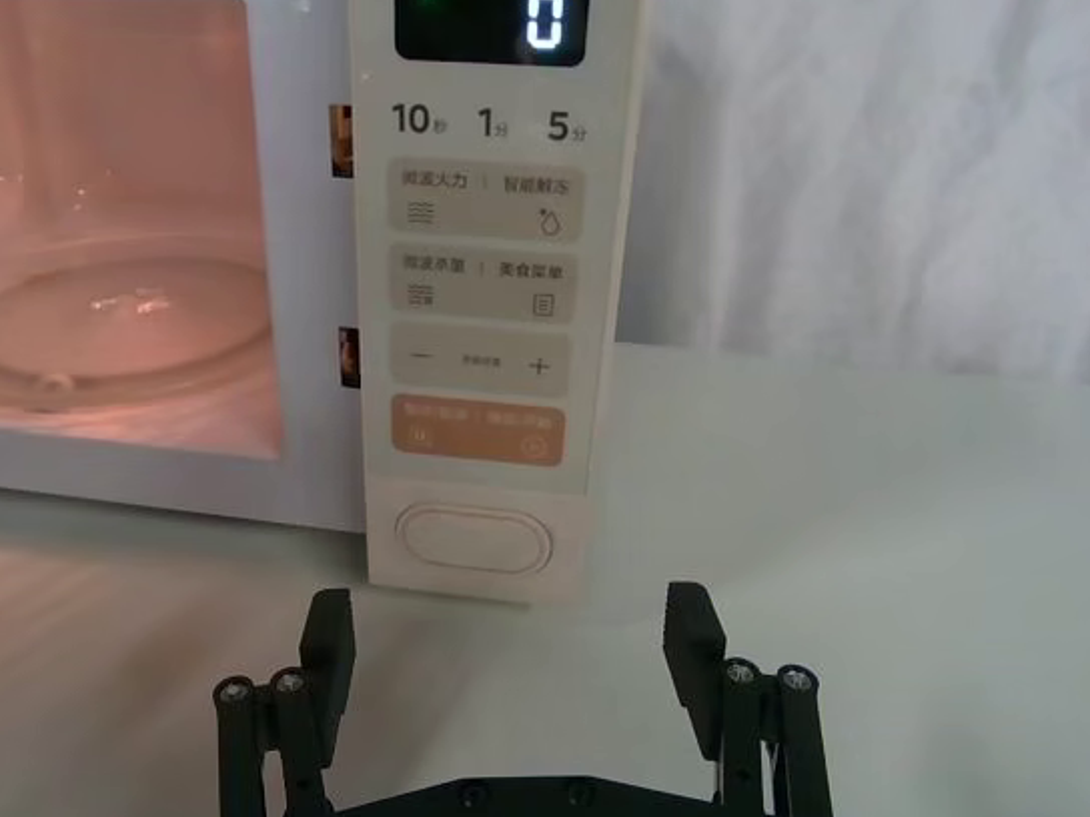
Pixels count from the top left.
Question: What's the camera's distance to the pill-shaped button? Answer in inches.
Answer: 11.3

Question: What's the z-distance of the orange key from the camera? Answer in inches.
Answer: 10.5

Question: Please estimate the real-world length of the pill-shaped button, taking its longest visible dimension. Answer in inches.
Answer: 2.3

